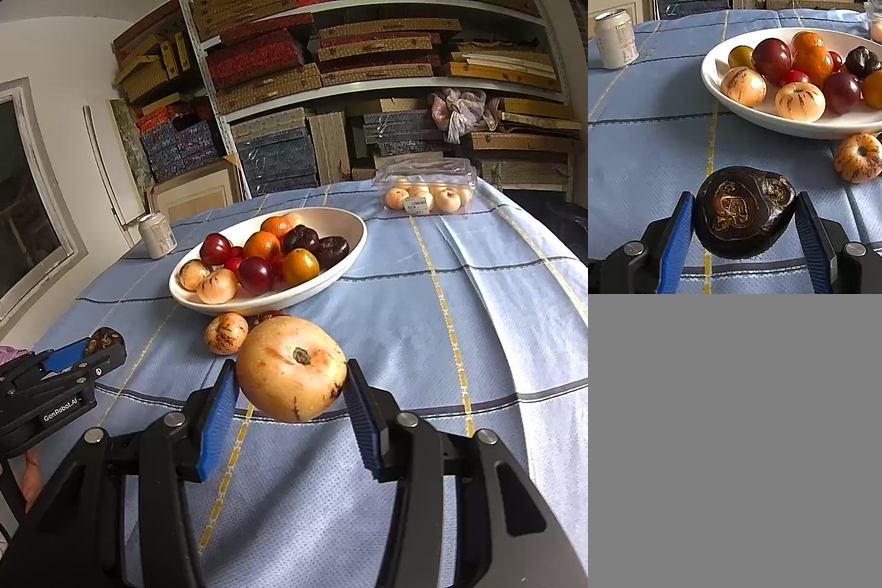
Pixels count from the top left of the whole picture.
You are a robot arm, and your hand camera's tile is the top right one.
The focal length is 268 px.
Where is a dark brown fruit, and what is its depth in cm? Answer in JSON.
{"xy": [745, 217], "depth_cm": 10.7}
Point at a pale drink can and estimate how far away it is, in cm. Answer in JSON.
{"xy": [616, 39], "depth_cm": 35.9}
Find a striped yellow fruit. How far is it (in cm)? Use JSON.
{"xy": [860, 157], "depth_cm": 18.4}
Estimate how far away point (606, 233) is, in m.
0.170
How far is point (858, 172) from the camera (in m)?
0.181
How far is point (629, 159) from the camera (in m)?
0.230
